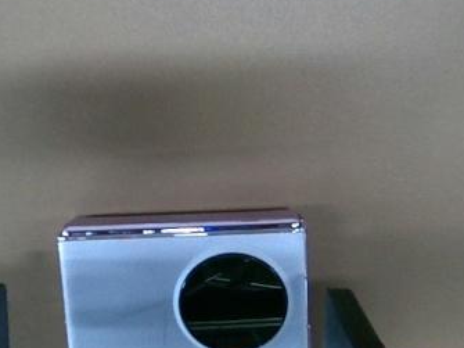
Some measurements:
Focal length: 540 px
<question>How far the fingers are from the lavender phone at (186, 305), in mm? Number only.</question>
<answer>8</answer>
